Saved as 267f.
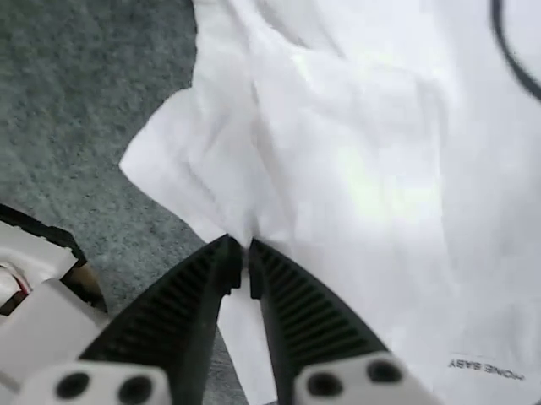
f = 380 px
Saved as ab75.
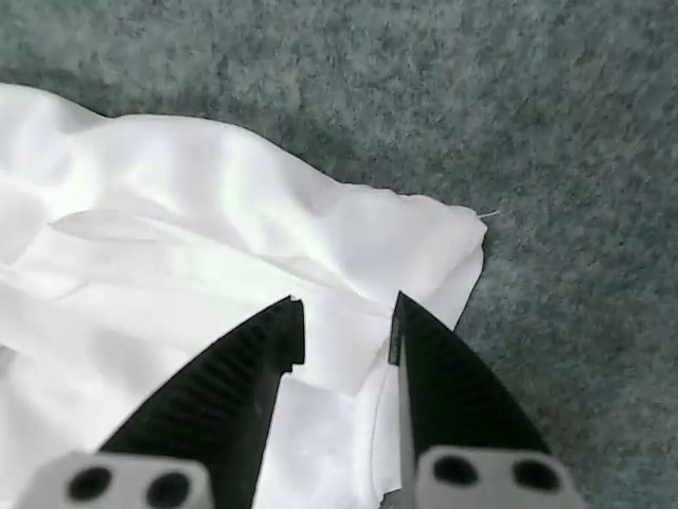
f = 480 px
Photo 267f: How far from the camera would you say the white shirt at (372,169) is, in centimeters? About 13.5 cm from the camera.
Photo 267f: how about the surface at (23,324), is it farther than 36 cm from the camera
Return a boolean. False
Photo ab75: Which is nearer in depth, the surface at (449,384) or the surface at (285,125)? The surface at (449,384), I think.
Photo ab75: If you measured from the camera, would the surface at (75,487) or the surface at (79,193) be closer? Pretty sure it's the surface at (75,487).
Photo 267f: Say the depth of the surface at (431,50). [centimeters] I'd estimate 11.3 cm.
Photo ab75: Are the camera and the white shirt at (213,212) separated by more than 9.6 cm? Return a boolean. True
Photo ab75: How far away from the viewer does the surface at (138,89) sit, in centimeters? It's about 15.0 cm away.
